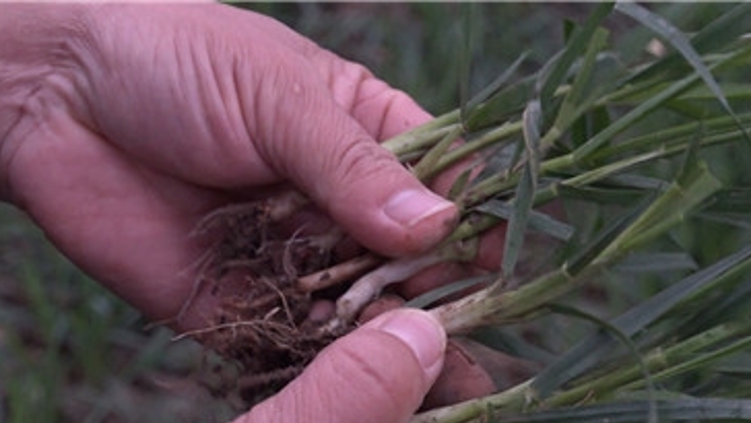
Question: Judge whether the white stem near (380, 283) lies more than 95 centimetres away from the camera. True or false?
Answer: false

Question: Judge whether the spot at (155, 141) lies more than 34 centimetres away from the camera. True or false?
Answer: true

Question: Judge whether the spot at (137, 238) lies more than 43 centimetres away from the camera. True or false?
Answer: true

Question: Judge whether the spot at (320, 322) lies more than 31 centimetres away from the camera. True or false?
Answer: true

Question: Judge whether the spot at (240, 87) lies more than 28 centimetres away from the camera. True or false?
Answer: true

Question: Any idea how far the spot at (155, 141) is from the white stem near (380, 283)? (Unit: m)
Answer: 0.08

